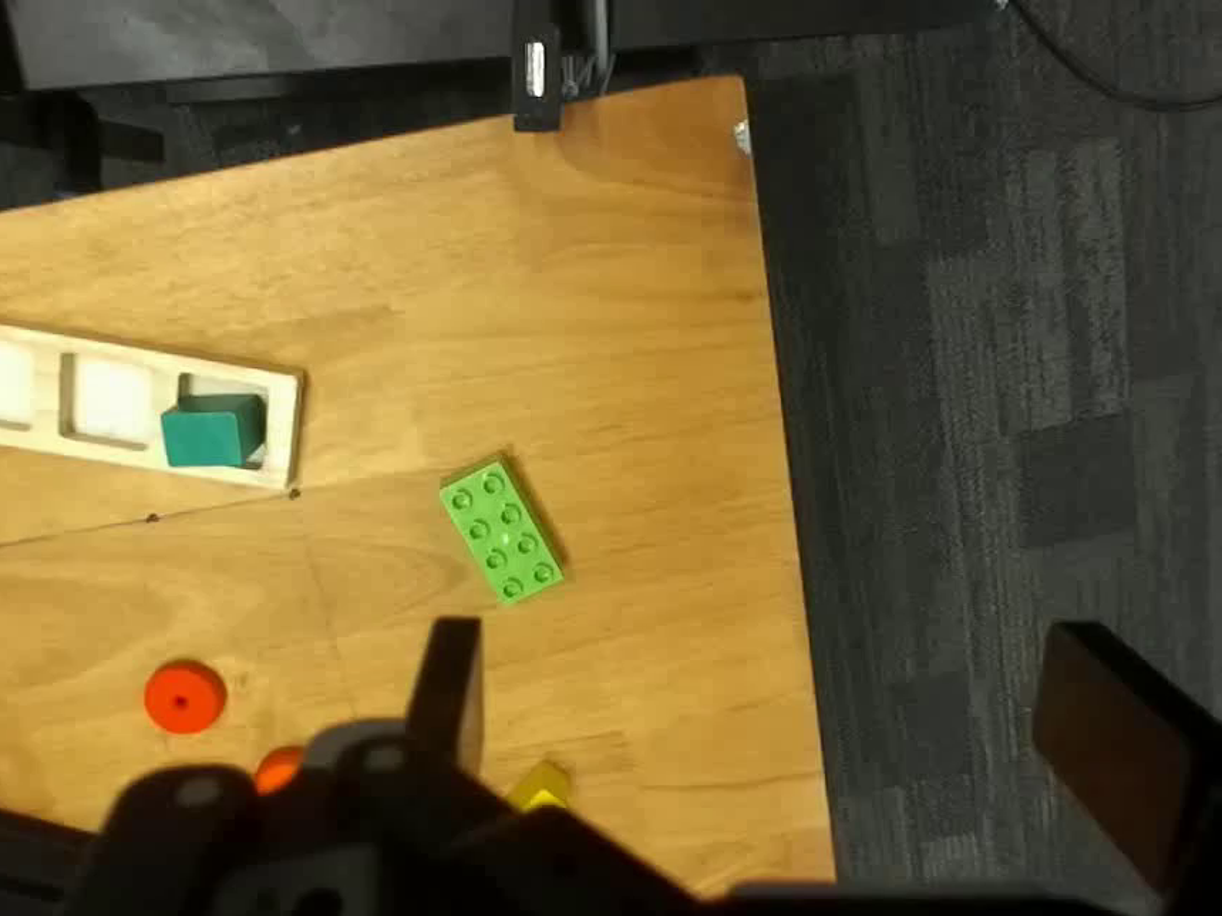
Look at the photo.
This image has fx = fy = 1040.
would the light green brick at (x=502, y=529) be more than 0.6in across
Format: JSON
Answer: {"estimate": true}
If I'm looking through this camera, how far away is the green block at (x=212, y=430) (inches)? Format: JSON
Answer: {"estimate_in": 17.3}
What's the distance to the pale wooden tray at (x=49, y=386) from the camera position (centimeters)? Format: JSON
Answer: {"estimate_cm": 46.3}
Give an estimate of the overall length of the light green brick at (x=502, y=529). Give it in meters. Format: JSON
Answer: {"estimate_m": 0.068}
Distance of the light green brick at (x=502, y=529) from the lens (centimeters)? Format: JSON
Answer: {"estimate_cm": 47.5}
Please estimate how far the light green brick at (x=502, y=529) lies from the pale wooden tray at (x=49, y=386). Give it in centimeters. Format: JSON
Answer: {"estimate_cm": 21.0}
